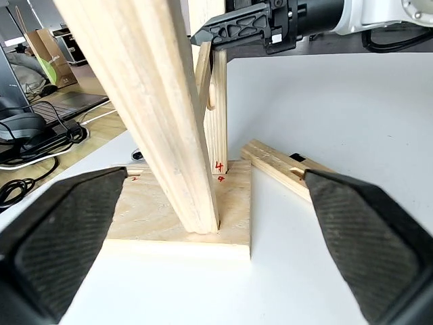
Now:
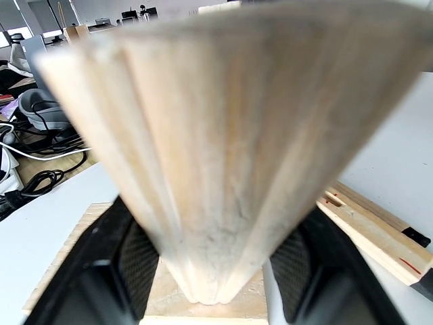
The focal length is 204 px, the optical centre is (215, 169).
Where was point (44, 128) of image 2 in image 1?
[11, 137]
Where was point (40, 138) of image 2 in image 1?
[7, 148]
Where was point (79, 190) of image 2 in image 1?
hidden
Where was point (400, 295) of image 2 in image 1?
hidden
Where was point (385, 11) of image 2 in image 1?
out of view
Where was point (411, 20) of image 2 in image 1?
out of view
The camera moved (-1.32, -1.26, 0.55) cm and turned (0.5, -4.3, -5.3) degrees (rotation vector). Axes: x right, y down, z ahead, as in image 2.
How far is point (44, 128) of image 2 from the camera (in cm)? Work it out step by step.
Match in image 1: (11, 137)
Lens distortion: small
With the camera's turn undone = (11, 137) rotated by (-0.5, 4.3, 5.3) degrees = (43, 124)
Shift in y = 124 − 128 = -4 px, too small to triangulate
Depth ≈ 54.0 cm
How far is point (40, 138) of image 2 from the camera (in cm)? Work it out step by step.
Match in image 1: (7, 148)
Lens distortion: small
With the camera's turn undone = (7, 148) rotated by (-0.5, 4.3, 5.3) degrees = (39, 134)
Shift in y = 134 − 138 = -4 px, too small to triangulate
Depth ≈ 53.1 cm
